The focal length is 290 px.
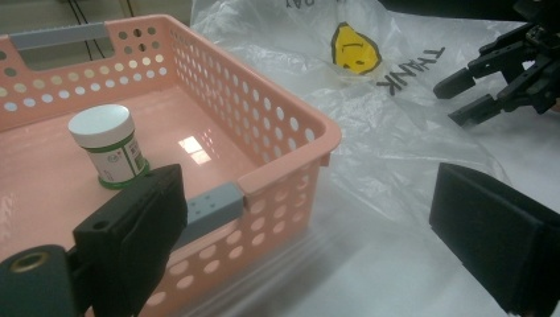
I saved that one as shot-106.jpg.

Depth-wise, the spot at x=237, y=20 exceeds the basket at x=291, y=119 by 21.5 centimeters.
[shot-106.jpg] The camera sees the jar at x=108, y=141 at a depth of 19.9 centimeters.
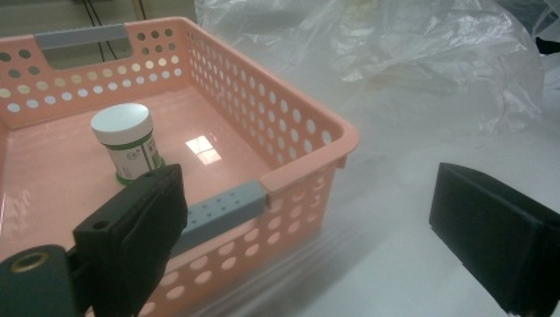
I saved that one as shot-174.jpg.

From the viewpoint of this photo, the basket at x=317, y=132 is 17.9 centimeters away.
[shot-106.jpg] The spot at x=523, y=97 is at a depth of 27.0 centimeters.
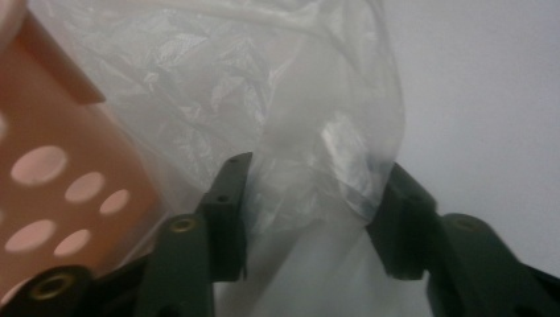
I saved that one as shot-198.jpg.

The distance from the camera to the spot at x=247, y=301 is 10.2 centimeters.
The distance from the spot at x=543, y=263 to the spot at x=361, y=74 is 10.2 centimeters.
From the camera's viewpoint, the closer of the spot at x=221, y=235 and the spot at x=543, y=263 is the spot at x=221, y=235.
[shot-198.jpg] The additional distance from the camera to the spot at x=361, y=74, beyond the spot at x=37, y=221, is 6.5 centimeters.
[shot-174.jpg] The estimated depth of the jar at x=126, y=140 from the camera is 20.3 centimeters.
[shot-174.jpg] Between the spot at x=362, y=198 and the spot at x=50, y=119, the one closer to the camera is the spot at x=362, y=198.
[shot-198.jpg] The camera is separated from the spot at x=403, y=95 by 13.0 centimeters.
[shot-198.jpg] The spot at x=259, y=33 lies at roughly 14.5 centimeters from the camera.
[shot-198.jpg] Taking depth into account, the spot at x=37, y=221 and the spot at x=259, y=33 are 12.0 centimeters apart.
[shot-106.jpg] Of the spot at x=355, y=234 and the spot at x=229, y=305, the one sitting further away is the spot at x=355, y=234.
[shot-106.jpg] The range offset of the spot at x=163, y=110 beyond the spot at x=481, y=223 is 24.6 centimeters.
